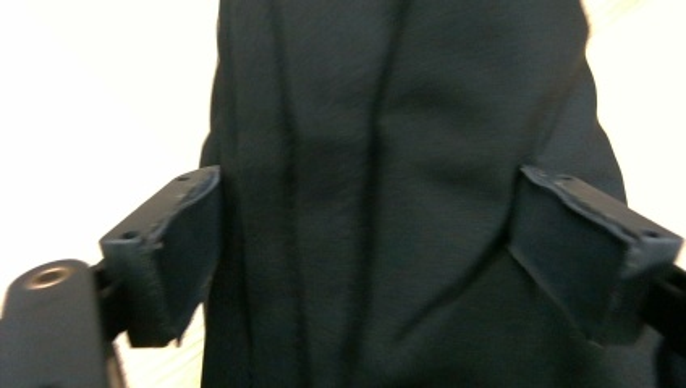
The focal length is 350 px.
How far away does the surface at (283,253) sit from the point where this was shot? 10.9 centimeters
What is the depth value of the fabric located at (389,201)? 11.8 centimeters
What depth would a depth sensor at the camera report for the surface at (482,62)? 12.1 centimeters
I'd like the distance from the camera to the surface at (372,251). 11.4 centimeters
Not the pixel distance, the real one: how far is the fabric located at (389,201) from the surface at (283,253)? 3.8 centimeters
